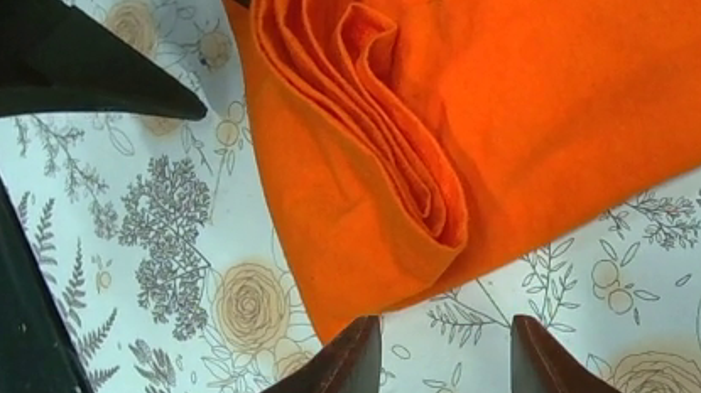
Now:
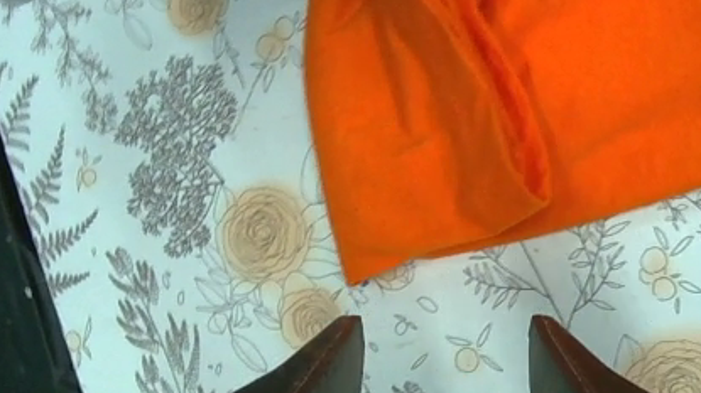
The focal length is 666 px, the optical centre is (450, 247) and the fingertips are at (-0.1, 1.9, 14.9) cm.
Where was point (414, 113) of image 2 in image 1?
[344, 178]
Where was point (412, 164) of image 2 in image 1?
[350, 228]
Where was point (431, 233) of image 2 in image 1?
[379, 291]
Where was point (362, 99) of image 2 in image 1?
[299, 172]
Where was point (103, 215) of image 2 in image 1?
[121, 311]
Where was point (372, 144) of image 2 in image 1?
[314, 213]
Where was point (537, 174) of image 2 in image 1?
[453, 220]
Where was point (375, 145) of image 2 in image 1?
[317, 214]
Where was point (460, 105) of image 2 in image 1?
[365, 170]
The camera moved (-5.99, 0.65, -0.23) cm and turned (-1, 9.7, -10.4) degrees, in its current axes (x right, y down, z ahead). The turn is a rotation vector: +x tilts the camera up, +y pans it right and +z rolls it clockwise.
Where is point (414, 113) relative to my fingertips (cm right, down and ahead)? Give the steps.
In image 1: (344, 178)
Lens distortion: small
Without the rotation = (344, 178) rotated by (1, -9.7, 10.4) degrees = (241, 134)
Shift in x = 241 - 414 = -173 px
Pixels from centre = 241 - 450 = -209 px
Depth = (focal length × move right - pixels from centre × move ahead) / shift = (666 × (-5.99) - (-209) × (-0.23)) / (-173) = (-3989.34 - 48.07) / (-173) = -4037.41 / (-173) = 23.3 cm
Right of the camera = (x - centre x) × depth / focal length = (414 - 450) × 23.3 / 666 = -1.3 cm
Down from the camera = (y - centre y) × depth / focal length = (113 - 247) × 23.3 / 666 = -4.7 cm
From the fingertips = (right, down, depth) - fingertips = (-1.3, -4.7, 23.3) - (-0.1, 1.9, 14.9) = (-1.2, -6.6, 8.4) cm
If I closed now, would that point be between the fingertips? no
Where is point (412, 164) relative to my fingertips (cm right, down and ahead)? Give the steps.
In image 1: (350, 228)
Lens distortion: small
Without the rotation = (350, 228) rotated by (1, -9.7, 10.4) degrees = (237, 186)
Shift in x = 237 - 412 = -175 px
Pixels from centre = 237 - 450 = -213 px
Depth = (focal length × move right - pixels from centre × move ahead) / shift = (666 × (-5.99) - (-213) × (-0.23)) / (-175) = (-3989.34 - 48.99) / (-175) = -4038.33 / (-175) = 23.1 cm
Right of the camera = (x - centre x) × depth / focal length = (412 - 450) × 23.1 / 666 = -1.3 cm
Down from the camera = (y - centre y) × depth / focal length = (164 - 247) × 23.1 / 666 = -2.9 cm
From the fingertips = (right, down, depth) - fingertips = (-1.3, -2.9, 23.1) - (-0.1, 1.9, 14.9) = (-1.2, -4.8, 8.2) cm
If I closed now, would that point be between the fingertips? no
